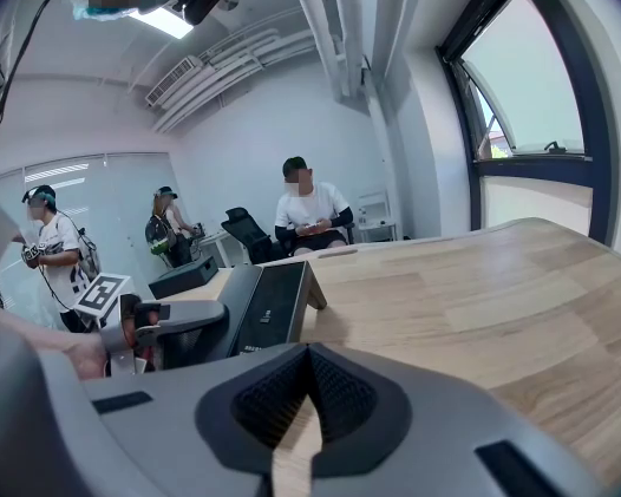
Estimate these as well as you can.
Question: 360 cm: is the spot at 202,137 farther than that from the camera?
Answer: No.

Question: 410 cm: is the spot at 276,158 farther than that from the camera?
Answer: No.

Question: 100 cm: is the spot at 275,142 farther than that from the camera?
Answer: Yes.

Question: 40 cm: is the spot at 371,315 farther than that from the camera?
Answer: No.

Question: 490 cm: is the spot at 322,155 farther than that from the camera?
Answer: No.

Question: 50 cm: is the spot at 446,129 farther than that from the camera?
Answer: Yes.

